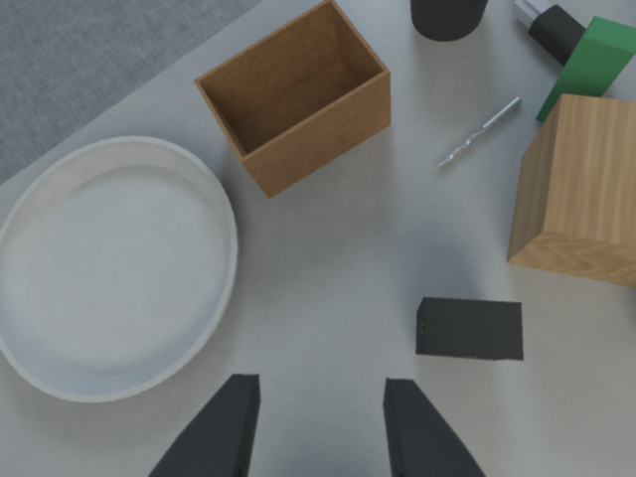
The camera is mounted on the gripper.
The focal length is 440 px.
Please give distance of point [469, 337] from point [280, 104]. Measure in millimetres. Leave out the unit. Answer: 157
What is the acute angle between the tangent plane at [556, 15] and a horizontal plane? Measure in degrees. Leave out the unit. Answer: 0
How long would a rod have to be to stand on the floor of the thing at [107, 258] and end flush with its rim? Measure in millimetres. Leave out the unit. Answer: 12
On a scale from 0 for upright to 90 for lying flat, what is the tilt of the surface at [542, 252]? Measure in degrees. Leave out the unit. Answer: 0
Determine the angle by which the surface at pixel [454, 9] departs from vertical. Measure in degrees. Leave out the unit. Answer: 2
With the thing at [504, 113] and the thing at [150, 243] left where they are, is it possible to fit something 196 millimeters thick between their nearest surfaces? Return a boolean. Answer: false
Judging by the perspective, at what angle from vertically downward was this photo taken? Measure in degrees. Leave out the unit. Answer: 18
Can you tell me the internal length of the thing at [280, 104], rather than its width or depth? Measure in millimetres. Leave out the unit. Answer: 70
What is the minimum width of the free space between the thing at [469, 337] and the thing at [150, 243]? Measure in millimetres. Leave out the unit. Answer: 83
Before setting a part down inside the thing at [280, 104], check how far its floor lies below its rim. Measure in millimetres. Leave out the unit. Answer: 42
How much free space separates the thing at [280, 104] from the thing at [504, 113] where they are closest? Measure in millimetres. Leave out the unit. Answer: 32
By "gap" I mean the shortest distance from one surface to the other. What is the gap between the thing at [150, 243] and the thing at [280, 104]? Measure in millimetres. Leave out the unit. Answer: 16
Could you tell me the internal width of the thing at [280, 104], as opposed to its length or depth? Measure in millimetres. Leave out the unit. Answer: 46
